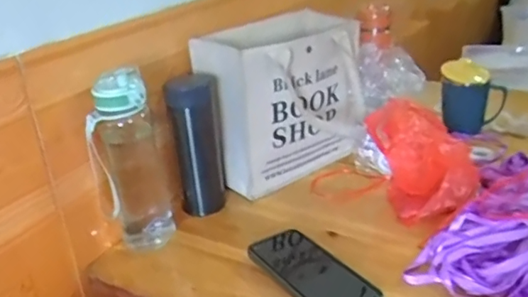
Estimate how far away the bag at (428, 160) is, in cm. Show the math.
Edge pixels: (400, 98), (437, 214)
Actual span ≈ 16.0 cm
Apparent span = √((437 − 400)² + (214 − 98)²) = 122 px
Focal length ≈ 530 px
Depth = focal length × actual span / apparent span = 530 × 16.0 / 122 = 69.5 cm
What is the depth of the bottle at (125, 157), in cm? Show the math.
Edge pixels: (105, 71), (147, 249)
Actual span ≈ 22.6 cm
Apparent span = √((147 − 105)² + (249 − 71)²) = 183 px
Depth = focal length × actual span / apparent span = 530 × 22.6 / 183 = 65.5 cm
